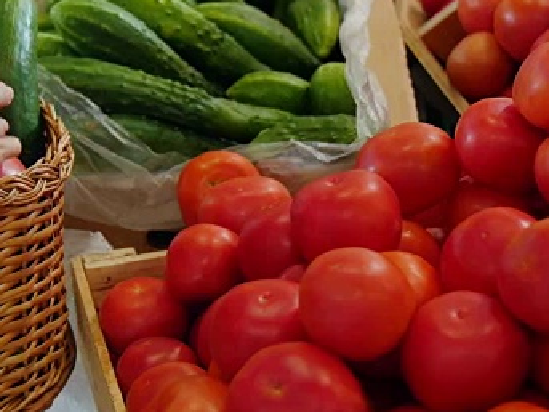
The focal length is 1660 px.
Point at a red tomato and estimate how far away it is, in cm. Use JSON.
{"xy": [464, 355], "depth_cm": 100.1}
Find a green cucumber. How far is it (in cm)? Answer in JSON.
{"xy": [164, 98], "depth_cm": 153.5}
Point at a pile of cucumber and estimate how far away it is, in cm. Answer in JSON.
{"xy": [189, 18], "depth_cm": 162.7}
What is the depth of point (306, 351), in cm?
101.6
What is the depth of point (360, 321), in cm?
101.0
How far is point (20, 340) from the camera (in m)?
1.20
